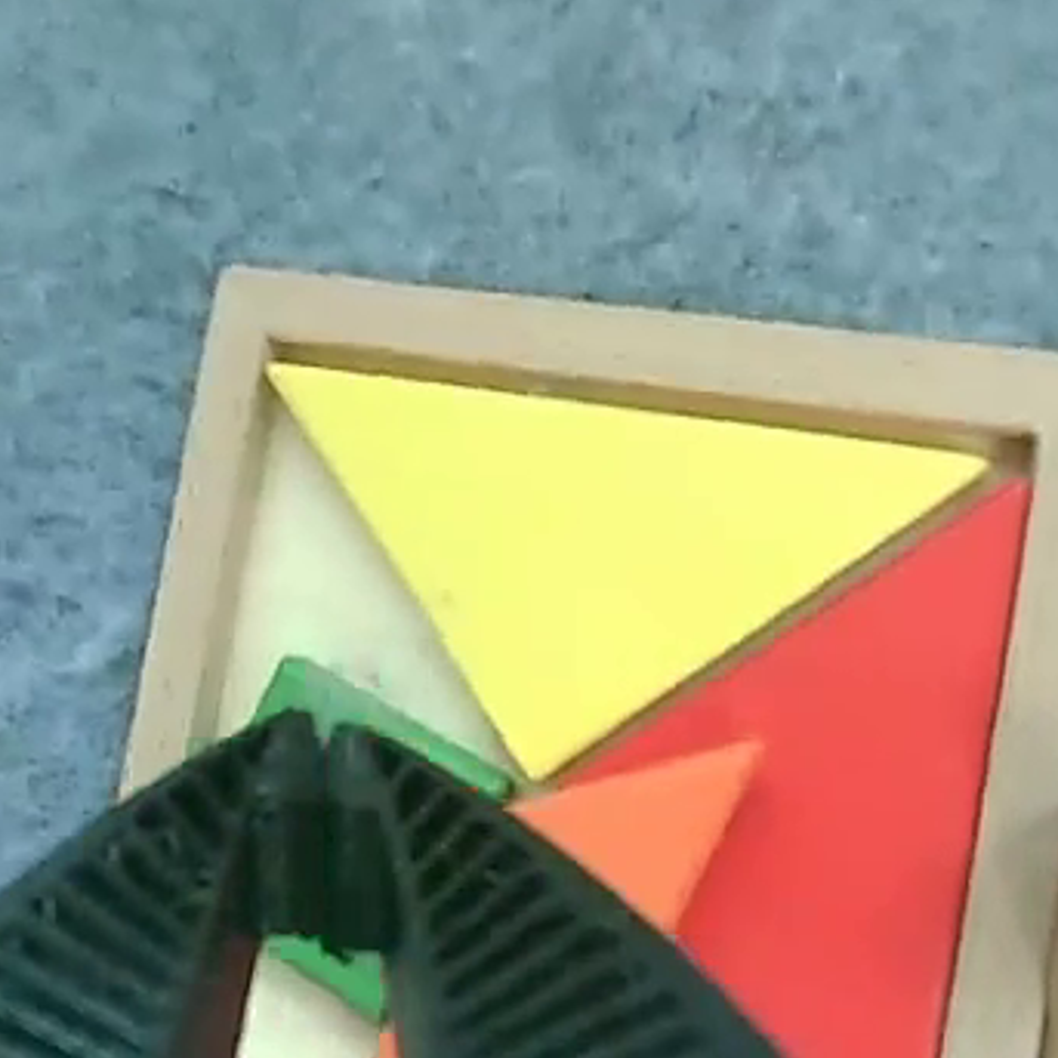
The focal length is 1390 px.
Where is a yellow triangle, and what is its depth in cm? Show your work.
Location: (587, 550)
Opposite edges: (582, 751), (628, 412)
Span in the image = sqrt((628 - 582)**2 + (751 - 412)**2) = 342 px
Actual span ~ 4.4 cm
Distance from the camera = focal length * actual span / span in the image = 1390 * 4.4 / 342 = 17.9 cm
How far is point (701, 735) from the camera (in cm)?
17.2
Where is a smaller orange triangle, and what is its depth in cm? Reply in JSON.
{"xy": [643, 828], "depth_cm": 16.9}
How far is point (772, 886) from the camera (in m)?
0.168
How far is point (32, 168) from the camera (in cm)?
22.2
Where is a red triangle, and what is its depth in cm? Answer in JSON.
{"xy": [822, 920], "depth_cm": 16.6}
